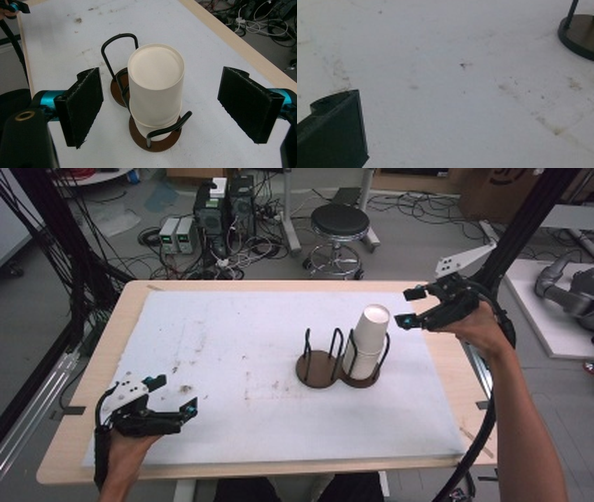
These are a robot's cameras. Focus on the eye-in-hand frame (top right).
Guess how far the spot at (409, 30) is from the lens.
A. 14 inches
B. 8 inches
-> A. 14 inches
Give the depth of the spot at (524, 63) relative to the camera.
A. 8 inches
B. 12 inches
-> B. 12 inches
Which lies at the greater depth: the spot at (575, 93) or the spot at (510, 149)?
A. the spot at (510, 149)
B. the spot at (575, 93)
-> B. the spot at (575, 93)
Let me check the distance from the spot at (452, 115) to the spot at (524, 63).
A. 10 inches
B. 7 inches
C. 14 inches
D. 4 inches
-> D. 4 inches
